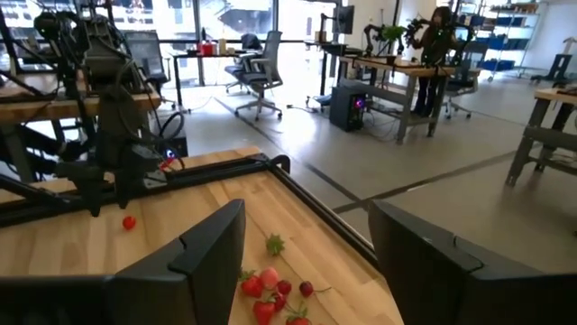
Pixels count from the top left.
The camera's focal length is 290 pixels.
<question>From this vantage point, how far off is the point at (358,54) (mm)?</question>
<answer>4091</answer>
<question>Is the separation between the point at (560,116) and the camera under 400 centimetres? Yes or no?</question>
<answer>Yes</answer>
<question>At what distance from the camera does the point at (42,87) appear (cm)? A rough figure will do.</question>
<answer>164</answer>
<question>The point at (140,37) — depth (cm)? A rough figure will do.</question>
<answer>414</answer>
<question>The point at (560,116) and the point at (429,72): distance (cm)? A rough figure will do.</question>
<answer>127</answer>
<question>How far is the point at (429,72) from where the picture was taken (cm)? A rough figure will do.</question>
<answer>336</answer>
